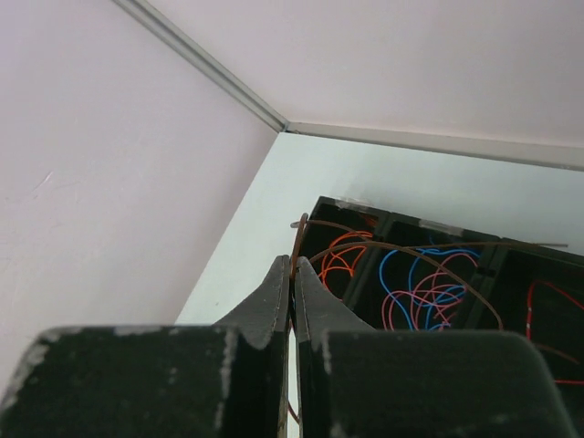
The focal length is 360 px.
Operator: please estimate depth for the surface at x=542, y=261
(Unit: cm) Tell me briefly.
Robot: I'd say 29.4 centimetres.
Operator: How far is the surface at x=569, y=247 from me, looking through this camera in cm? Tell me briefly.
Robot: It's about 34.5 centimetres away.
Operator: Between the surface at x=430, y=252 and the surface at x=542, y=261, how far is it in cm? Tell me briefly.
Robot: Just about 13.1 centimetres.
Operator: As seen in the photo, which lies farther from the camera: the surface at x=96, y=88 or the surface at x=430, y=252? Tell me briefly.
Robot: My answer is the surface at x=96, y=88.
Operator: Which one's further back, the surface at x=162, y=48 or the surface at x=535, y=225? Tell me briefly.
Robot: the surface at x=162, y=48
